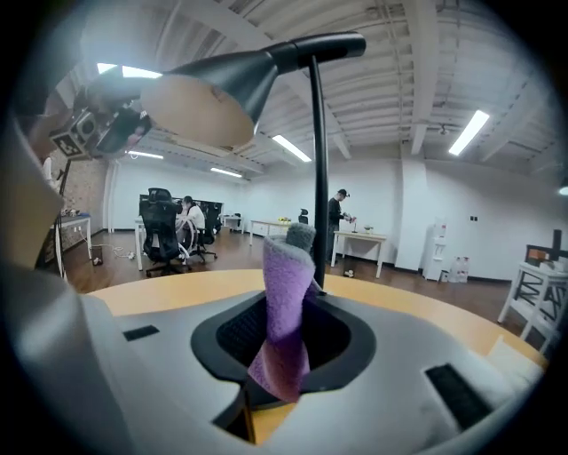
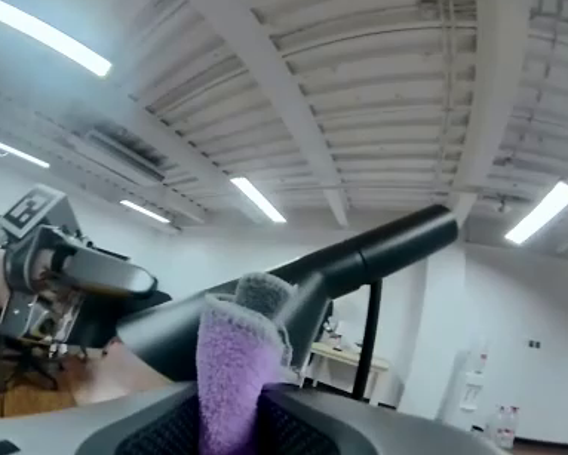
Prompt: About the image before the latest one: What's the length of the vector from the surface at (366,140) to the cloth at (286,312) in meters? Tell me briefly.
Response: Roughly 3.73 m in a straight line.

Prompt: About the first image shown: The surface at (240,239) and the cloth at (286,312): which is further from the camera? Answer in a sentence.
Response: That would be the surface at (240,239).

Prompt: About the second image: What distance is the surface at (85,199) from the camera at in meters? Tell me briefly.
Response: 3.88 m or so.

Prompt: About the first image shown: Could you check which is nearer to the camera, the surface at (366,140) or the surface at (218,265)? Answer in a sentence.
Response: The surface at (218,265) is closer.

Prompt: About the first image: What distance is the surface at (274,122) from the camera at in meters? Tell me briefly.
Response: Somewhere near 2.45 m.

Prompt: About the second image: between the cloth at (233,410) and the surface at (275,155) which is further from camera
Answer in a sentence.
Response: The surface at (275,155) is deeper.

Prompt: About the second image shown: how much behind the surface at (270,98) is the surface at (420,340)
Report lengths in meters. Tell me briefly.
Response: Something like 0.77 m.

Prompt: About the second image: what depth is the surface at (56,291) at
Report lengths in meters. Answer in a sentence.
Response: I'd estimate 0.14 m.

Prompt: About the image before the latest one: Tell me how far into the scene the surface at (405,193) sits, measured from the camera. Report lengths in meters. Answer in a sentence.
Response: It's roughly 2.16 m from the lens.

